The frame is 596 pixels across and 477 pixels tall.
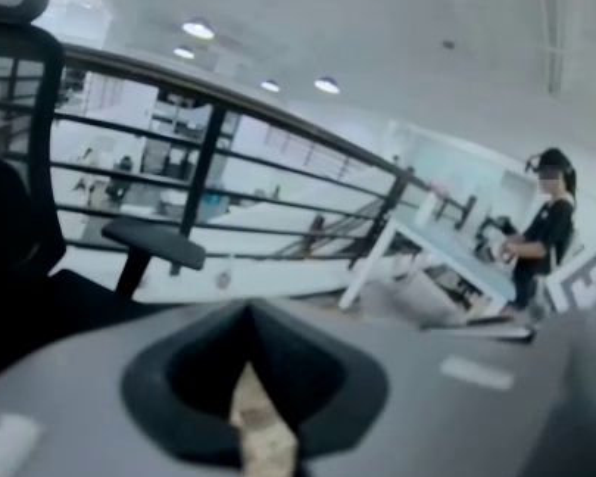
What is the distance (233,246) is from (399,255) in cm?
189.3

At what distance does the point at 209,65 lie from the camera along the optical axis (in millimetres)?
4341

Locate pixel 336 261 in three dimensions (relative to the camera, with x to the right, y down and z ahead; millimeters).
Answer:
(326, 196, 1965)

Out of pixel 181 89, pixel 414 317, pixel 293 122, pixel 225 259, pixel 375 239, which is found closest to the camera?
pixel 414 317

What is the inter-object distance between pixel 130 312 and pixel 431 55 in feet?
14.73

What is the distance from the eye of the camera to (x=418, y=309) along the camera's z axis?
21.9 cm

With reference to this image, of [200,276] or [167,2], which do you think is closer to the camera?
[200,276]

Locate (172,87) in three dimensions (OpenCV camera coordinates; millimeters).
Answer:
(-385, -477, 525)

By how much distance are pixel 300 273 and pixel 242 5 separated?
4.39 meters

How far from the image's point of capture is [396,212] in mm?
1479

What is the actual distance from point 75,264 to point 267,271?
41.56 inches

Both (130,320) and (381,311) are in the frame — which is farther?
(130,320)

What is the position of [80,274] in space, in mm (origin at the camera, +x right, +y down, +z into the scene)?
(-534, 123, 404)

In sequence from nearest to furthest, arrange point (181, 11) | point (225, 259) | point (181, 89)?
point (181, 89) → point (225, 259) → point (181, 11)

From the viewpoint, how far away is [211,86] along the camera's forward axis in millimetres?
587

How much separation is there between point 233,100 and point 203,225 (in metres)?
0.56

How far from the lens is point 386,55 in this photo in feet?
9.93

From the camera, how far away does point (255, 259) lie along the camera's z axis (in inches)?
54.87

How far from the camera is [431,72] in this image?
3005 mm

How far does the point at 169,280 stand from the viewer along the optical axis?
975mm

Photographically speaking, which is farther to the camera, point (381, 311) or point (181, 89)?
point (181, 89)

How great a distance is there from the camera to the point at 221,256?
42.40 inches

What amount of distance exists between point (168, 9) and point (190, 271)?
16.077ft
